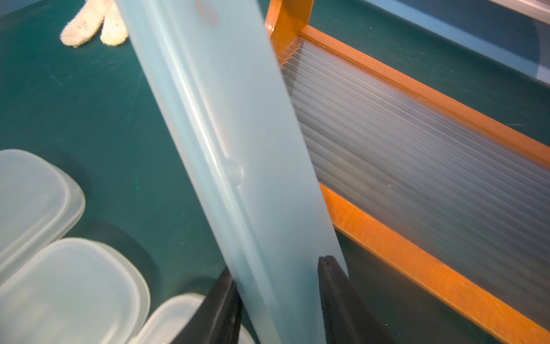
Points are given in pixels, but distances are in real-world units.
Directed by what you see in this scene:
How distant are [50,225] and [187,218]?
0.082 metres

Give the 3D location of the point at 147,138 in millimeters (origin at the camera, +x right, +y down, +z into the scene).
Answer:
(-116, -23, 176)

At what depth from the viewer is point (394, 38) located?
0.999 feet

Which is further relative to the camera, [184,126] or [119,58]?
[119,58]

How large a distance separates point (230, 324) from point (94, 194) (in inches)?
5.79

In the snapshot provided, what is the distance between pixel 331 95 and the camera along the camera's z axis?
0.216m

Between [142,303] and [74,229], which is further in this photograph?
[74,229]

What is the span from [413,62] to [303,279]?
13.08 inches

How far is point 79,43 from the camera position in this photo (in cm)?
21.6

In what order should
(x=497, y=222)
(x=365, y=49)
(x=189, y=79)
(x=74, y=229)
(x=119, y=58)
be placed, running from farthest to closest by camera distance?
(x=365, y=49), (x=119, y=58), (x=497, y=222), (x=74, y=229), (x=189, y=79)

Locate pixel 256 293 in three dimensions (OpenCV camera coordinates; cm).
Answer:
(-0.7, 4.6, 7.4)

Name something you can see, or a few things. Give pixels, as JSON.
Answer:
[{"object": "case", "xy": [232, 134]}]

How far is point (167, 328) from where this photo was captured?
107mm

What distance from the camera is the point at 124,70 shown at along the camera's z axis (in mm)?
208

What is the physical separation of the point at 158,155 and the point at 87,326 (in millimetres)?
111

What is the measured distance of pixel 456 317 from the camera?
0.468 ft

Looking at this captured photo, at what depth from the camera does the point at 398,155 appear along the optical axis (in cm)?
19.0

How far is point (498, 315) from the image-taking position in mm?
127
